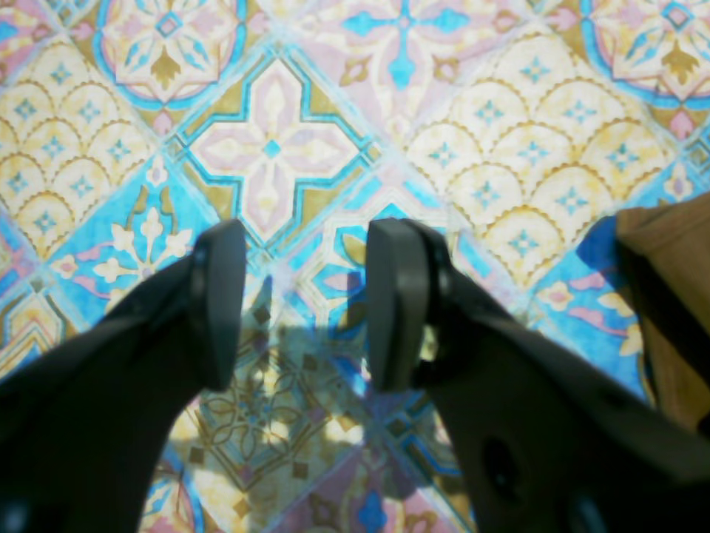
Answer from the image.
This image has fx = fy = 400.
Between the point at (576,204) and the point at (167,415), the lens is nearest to the point at (167,415).
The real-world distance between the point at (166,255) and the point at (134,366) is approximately 15 cm.
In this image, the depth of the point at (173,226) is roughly 20 cm.
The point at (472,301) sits 9 cm from the camera.
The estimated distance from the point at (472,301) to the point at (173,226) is 17 cm.
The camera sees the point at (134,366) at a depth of 7 cm.
